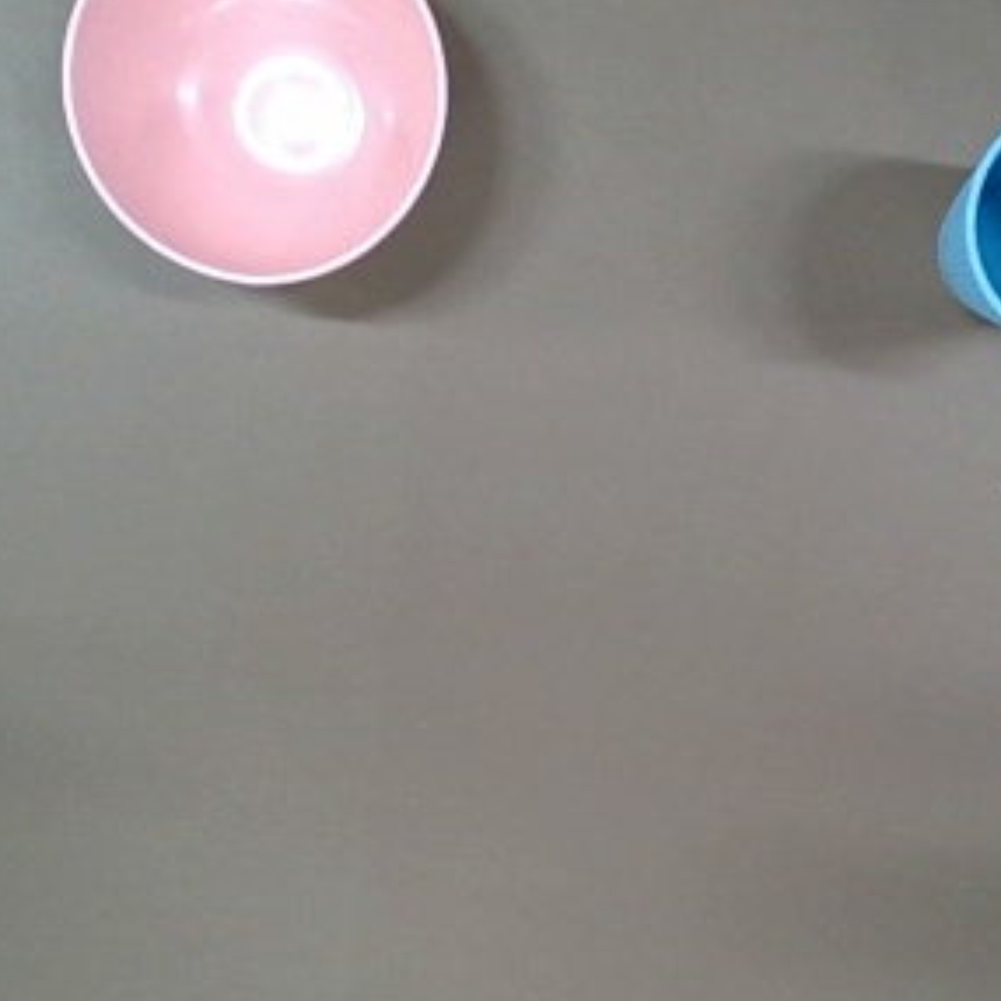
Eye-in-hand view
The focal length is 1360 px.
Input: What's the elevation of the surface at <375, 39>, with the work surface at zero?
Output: approximately 2.4 cm
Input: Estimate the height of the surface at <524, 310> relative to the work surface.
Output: approximately 0.0 cm
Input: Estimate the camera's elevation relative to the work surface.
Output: approximately 55.3 cm
